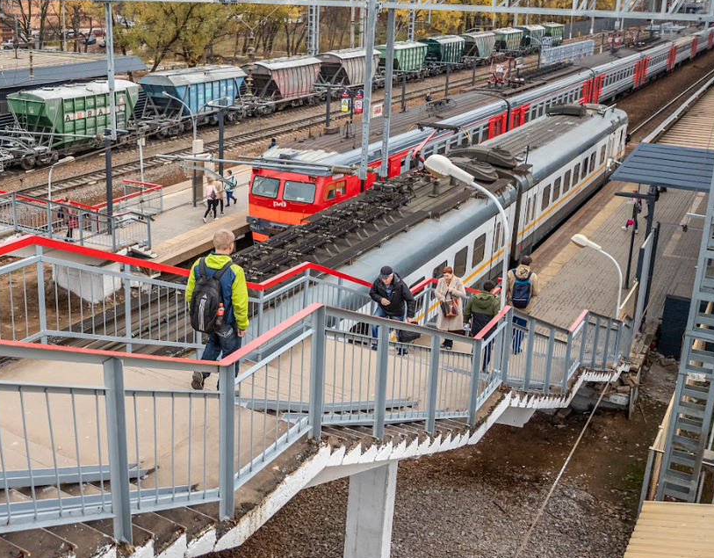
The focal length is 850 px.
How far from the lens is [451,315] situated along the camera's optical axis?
1184 cm

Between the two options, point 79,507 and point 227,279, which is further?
point 227,279

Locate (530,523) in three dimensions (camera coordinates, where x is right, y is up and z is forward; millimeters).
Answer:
(2476, -3477, 12175)

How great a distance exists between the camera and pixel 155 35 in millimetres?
48259

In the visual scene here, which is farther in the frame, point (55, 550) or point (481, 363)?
point (481, 363)

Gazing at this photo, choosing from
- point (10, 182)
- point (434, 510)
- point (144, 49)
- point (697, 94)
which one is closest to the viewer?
point (434, 510)

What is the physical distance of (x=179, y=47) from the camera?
170 feet

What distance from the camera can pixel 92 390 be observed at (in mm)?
4492

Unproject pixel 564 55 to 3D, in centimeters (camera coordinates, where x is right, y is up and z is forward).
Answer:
(1422, 1531, 5849)

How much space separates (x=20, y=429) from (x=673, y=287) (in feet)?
59.9

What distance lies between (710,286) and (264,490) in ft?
24.6

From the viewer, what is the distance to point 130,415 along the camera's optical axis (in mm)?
6323

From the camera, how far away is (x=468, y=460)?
13858 mm

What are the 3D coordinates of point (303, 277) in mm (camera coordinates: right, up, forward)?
(-658, 22, 10429)

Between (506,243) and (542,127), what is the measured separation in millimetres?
15303

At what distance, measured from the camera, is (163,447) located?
5.99m

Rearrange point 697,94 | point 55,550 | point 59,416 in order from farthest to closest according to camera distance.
point 697,94, point 59,416, point 55,550

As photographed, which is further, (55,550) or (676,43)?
(676,43)

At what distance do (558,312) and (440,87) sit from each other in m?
37.2

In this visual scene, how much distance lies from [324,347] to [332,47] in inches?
2745

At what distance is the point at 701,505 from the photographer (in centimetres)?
1070

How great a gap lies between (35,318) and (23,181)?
11.9 meters

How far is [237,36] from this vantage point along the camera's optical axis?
6396 cm
